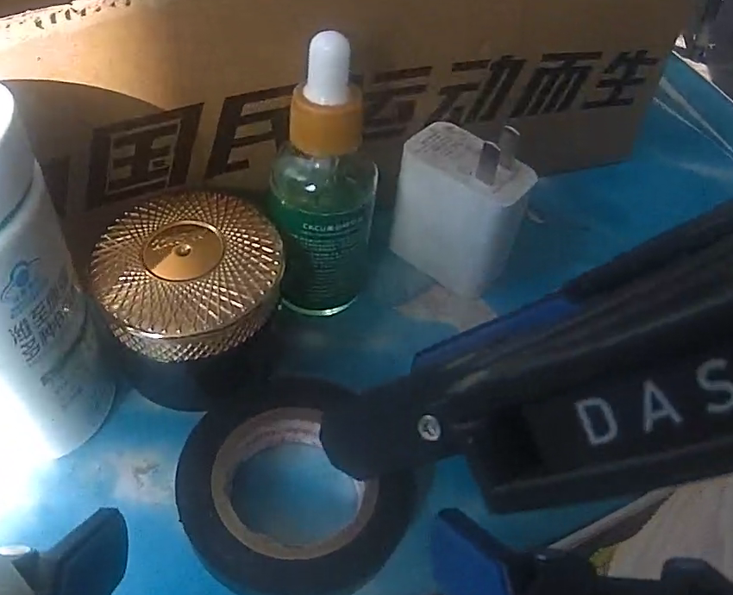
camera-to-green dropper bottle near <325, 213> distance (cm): 18.9
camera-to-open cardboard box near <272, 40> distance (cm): 17.8
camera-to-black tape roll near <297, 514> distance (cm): 17.6
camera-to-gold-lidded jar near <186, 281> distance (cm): 17.4
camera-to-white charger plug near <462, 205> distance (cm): 21.3
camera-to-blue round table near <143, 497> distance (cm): 17.7
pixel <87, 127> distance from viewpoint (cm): 17.0
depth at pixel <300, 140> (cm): 17.8
